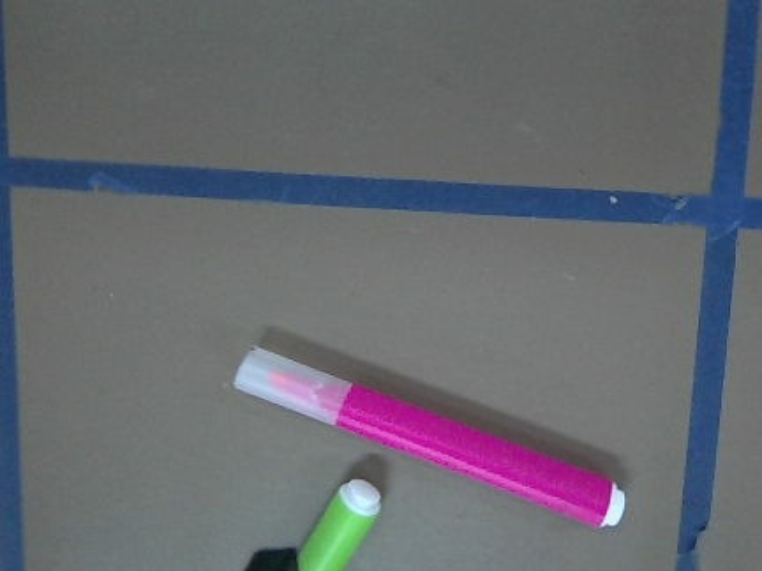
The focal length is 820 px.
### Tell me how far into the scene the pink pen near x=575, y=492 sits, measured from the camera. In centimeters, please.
Looks like 25.7 cm.

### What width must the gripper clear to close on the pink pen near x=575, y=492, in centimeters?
I'd put it at 1.4 cm.

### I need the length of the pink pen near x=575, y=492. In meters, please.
My estimate is 0.129 m.

